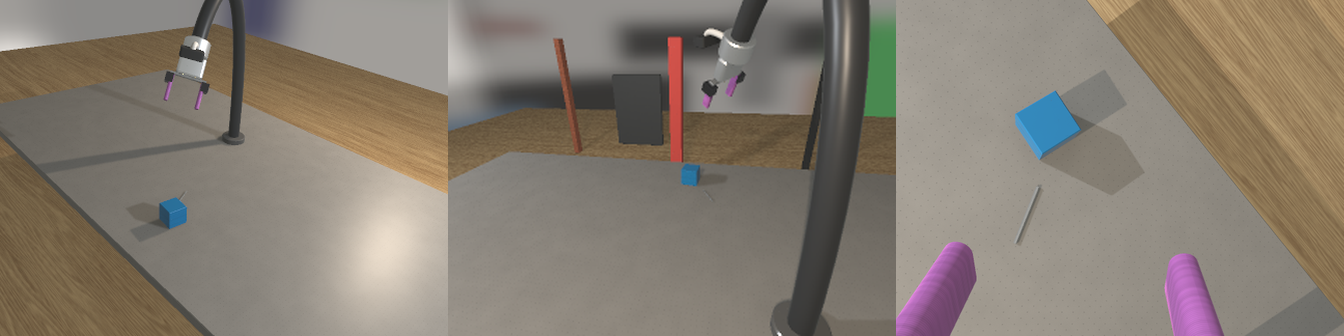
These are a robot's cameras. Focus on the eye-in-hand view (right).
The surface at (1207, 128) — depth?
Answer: 141.6 centimetres
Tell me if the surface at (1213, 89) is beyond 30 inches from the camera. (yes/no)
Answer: Yes
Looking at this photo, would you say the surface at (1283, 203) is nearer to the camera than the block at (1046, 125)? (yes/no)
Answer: No
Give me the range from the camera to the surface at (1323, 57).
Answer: 163.3 centimetres
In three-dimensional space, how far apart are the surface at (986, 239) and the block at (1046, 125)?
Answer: 16.0 centimetres
